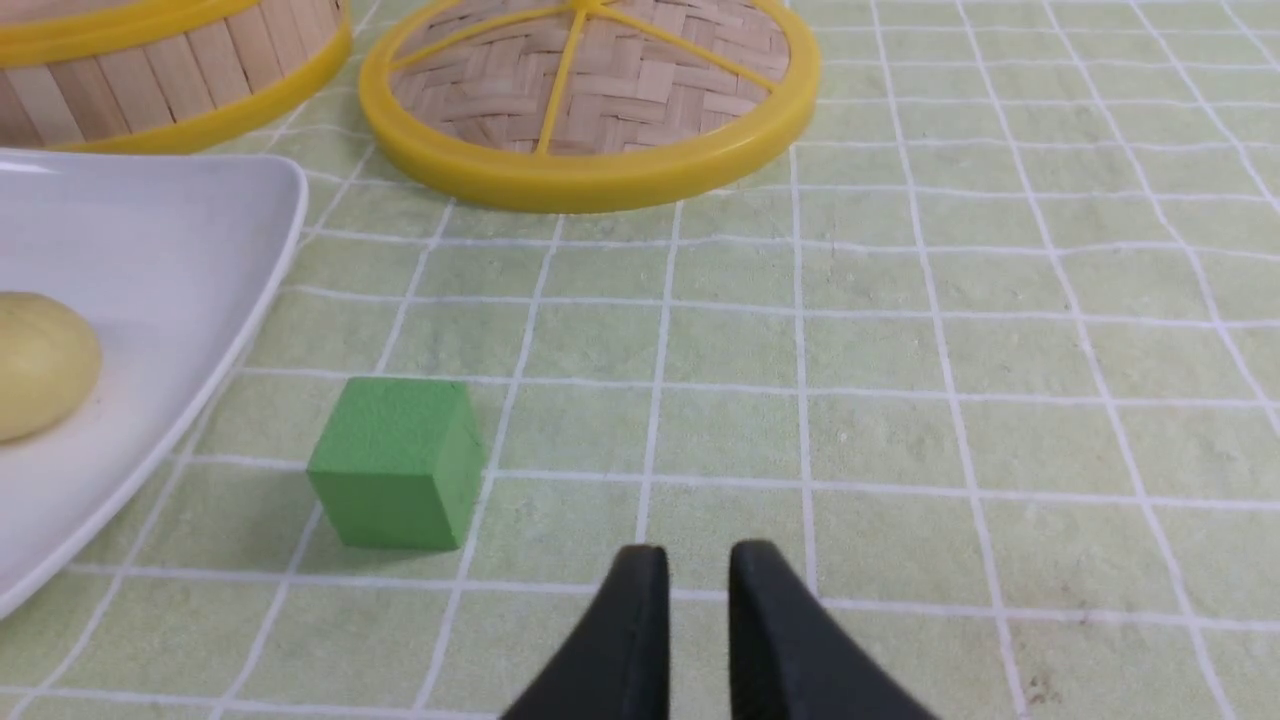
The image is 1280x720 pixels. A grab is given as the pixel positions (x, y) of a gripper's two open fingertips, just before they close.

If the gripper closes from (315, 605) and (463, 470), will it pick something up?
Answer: No

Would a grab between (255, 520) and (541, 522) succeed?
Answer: Yes

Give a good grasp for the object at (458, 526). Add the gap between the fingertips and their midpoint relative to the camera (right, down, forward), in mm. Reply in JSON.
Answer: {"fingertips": [[275, 479], [548, 502]], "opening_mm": 81, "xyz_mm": [-71, 33, 260]}

